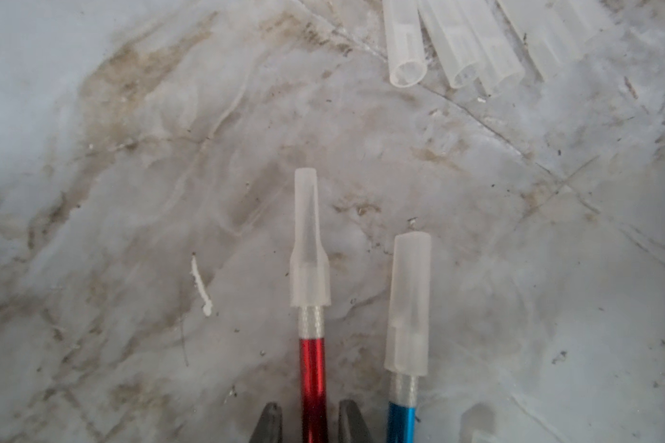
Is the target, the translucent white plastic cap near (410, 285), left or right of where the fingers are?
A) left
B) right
B
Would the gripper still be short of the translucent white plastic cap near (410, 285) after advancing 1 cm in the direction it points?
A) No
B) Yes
B
